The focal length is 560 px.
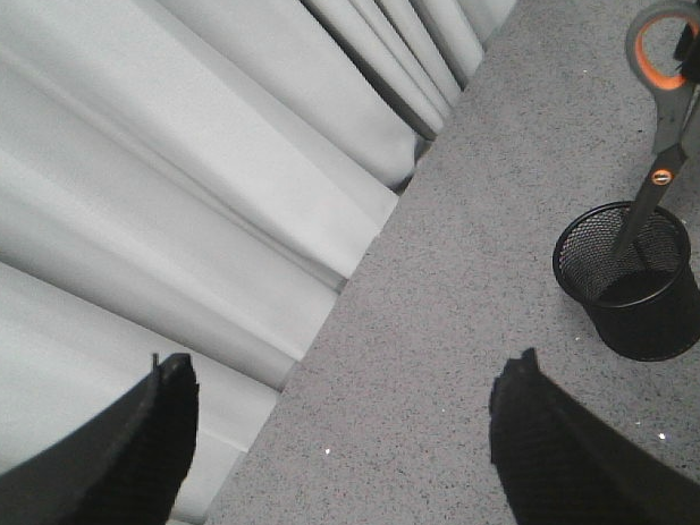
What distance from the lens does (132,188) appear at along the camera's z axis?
476 millimetres

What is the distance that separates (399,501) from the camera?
19.37 inches

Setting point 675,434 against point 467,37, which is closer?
point 675,434

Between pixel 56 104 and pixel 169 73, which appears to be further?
pixel 169 73

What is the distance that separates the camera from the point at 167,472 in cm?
9.8

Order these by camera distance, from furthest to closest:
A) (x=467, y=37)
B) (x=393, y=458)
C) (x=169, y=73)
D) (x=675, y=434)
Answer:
(x=467, y=37)
(x=393, y=458)
(x=169, y=73)
(x=675, y=434)

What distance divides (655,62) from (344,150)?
35.4 cm

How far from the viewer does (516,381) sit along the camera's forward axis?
10.3cm

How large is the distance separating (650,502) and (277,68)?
0.582m

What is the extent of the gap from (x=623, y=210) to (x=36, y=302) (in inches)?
17.66

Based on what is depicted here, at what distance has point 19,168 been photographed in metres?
0.409

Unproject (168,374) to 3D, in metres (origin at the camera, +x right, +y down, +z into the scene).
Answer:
(-0.032, 0.020, 0.100)

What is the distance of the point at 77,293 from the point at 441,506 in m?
0.353

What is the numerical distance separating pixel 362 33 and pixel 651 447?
1.612ft

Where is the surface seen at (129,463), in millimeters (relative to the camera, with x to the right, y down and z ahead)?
(-31, 29, 82)

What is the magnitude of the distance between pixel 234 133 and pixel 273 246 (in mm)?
139

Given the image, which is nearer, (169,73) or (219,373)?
(169,73)

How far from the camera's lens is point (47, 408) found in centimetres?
48.8

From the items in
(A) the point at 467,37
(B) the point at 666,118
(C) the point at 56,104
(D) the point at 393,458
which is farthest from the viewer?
(A) the point at 467,37

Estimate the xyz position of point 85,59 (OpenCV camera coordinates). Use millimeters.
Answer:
(-209, -161, 440)

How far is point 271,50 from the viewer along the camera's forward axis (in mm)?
577

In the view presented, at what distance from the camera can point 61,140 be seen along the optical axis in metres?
0.433

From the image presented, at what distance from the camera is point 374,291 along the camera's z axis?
2.104ft
